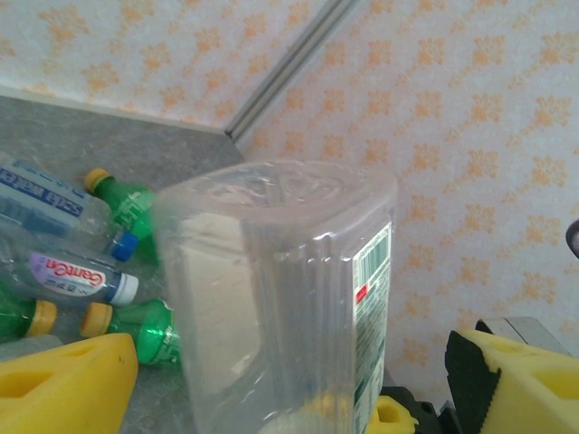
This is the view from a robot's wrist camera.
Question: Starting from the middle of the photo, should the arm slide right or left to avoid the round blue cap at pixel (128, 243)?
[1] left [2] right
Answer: [2] right

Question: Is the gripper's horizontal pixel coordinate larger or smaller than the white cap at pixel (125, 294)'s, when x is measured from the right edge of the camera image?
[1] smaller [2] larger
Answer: [1] smaller

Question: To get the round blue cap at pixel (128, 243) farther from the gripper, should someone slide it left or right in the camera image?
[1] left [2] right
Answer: [1] left

